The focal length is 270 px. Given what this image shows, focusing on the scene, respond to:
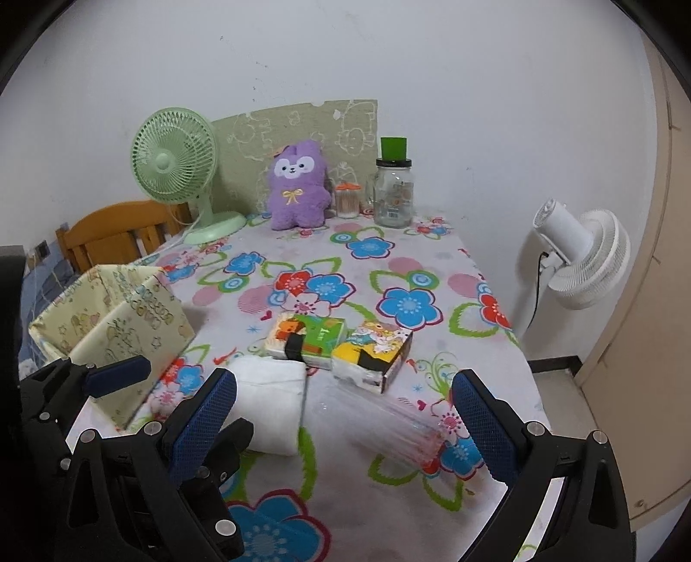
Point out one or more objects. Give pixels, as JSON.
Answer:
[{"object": "clear plastic wrapper", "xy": [384, 424]}]

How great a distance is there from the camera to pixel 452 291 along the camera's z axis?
1.121 ft

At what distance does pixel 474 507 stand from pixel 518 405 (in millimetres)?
105

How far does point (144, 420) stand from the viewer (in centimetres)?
18.9

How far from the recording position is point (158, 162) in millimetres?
386

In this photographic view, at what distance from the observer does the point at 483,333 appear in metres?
0.272

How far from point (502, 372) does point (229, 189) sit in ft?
2.443

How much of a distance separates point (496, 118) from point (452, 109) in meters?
0.120

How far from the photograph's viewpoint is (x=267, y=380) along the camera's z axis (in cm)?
21.1

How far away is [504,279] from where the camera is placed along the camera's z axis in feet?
2.394

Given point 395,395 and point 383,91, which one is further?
point 383,91

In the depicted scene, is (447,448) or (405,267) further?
(405,267)

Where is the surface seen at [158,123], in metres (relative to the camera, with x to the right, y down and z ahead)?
(-0.370, -0.346, 0.351)

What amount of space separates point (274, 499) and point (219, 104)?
2.611 feet

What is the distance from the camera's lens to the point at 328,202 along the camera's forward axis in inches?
22.05

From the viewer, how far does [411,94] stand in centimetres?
47.9

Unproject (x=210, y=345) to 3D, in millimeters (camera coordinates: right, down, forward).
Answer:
(-154, 57, 279)
